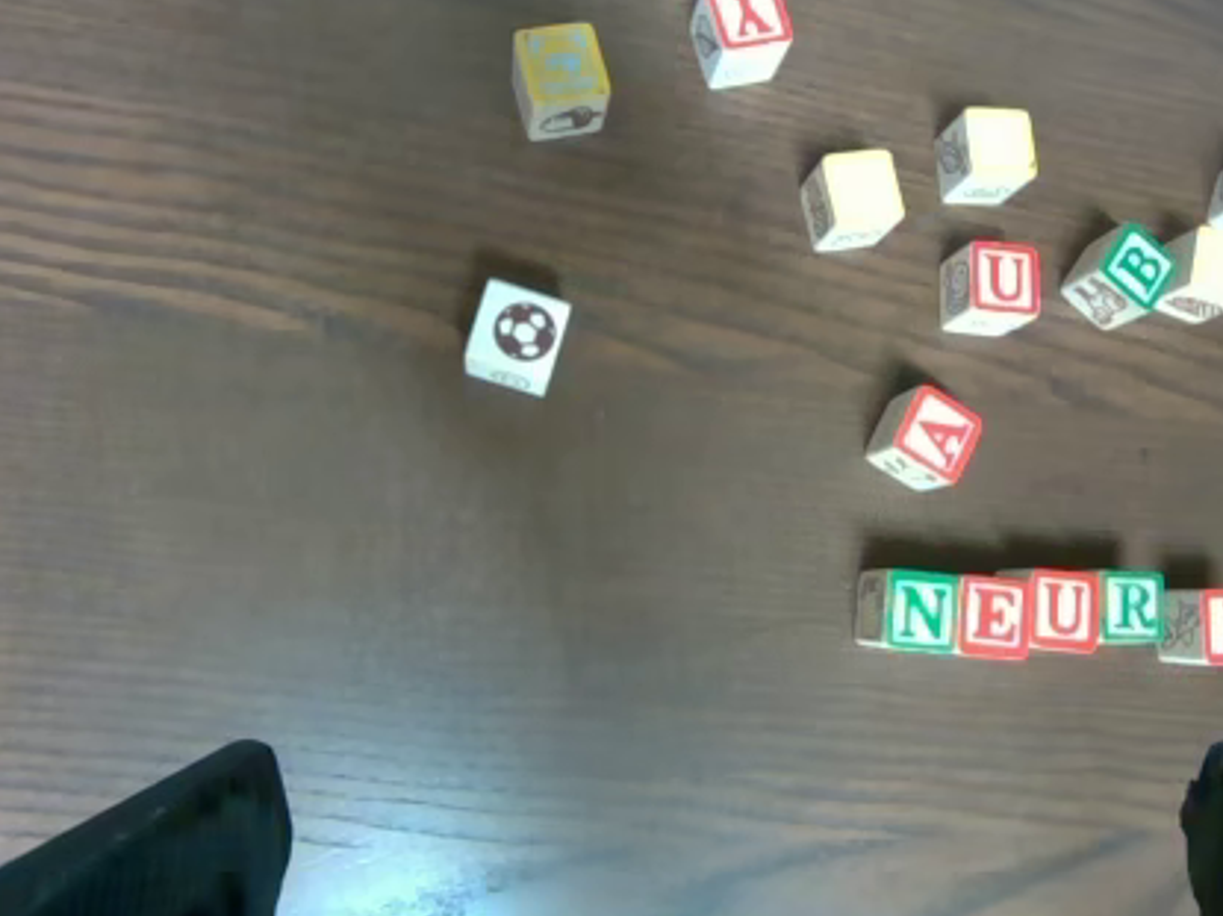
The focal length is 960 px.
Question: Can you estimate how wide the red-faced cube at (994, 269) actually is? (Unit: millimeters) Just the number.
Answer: 39

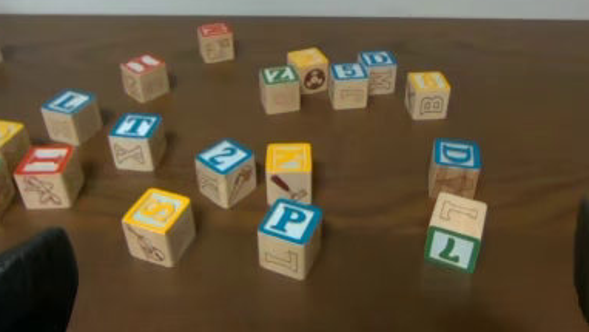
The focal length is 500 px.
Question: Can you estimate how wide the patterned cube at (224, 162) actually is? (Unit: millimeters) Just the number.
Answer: 43

